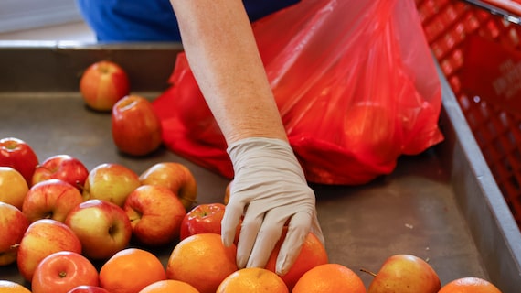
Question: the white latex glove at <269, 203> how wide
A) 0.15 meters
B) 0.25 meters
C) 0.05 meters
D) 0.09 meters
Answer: D

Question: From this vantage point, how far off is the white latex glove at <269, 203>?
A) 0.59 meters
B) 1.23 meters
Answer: B

